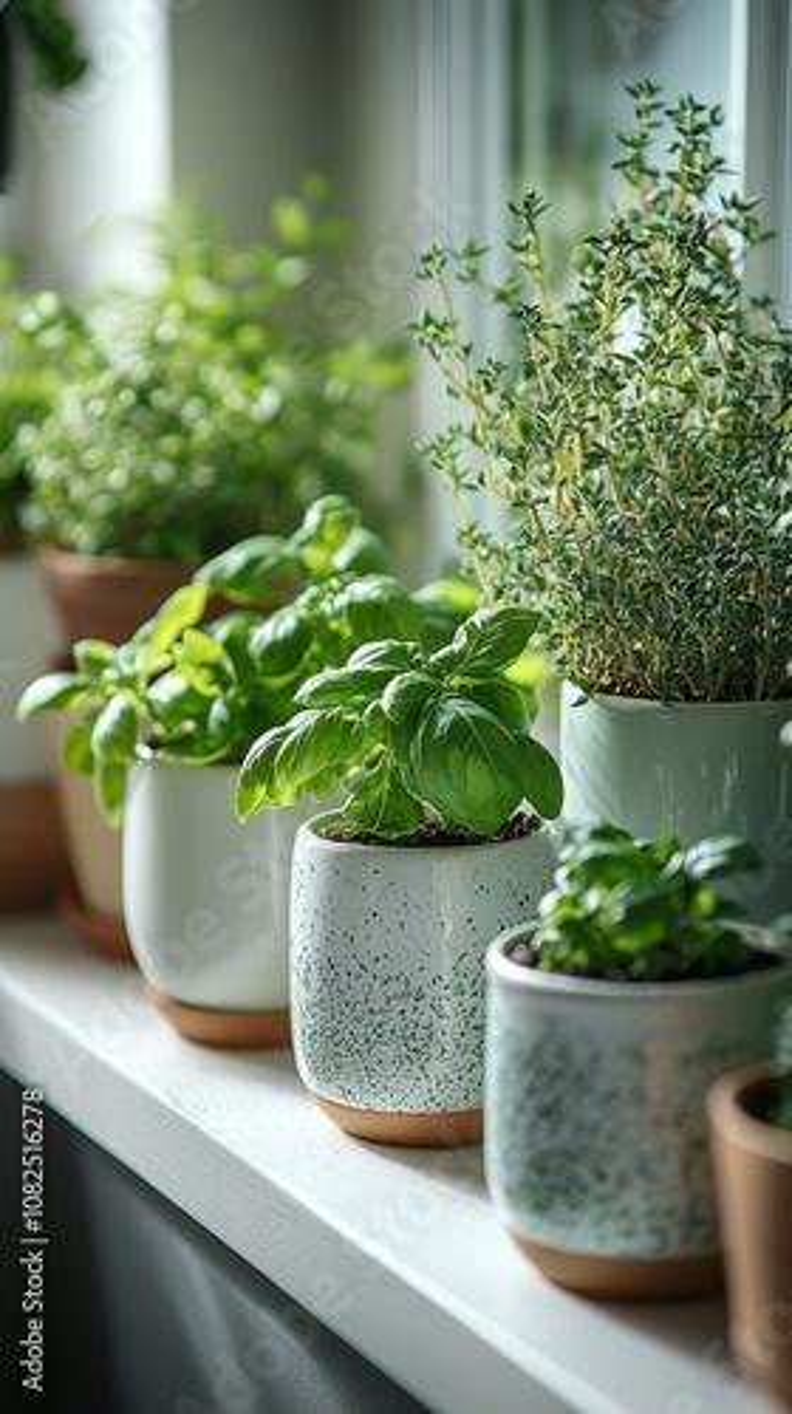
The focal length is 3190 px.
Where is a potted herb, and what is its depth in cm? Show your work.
Pixel: (196, 750)
Edges: (156, 999), (321, 501)
Size in the image = √((321 - 156)² + (999 - 501)²) = 525 px
Real size ≈ 24.1 cm
Depth = focal length × real size / size in the image = 3190 × 24.1 / 525 = 146.4 cm
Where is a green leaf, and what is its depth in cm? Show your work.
Pixel: (468, 764)
Edges: (434, 705), (499, 827)
Size in the image = √((499 - 434)² + (827 - 705)²) = 138 px
Real size ≈ 5.5 cm
Depth = focal length × real size / size in the image = 3190 × 5.5 / 138 = 127.1 cm
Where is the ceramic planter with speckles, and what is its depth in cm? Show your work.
Pixel: (403, 977)
Edges: (371, 1138), (425, 849)
Size in the image = √((425 - 371)² + (1138 - 849)²) = 294 px
Real size ≈ 12.2 cm
Depth = focal length × real size / size in the image = 3190 × 12.2 / 294 = 132.4 cm
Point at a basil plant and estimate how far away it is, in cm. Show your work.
Pixel: (233, 649)
Edges: (63, 750), (465, 586)
Size in the image = √((465 - 63)² + (750 - 586)²) = 434 px
Real size ≈ 20.1 cm
Depth = focal length × real size / size in the image = 3190 × 20.1 / 434 = 147.7 cm
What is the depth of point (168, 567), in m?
1.63
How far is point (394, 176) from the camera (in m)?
1.78
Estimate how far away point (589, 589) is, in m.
1.32
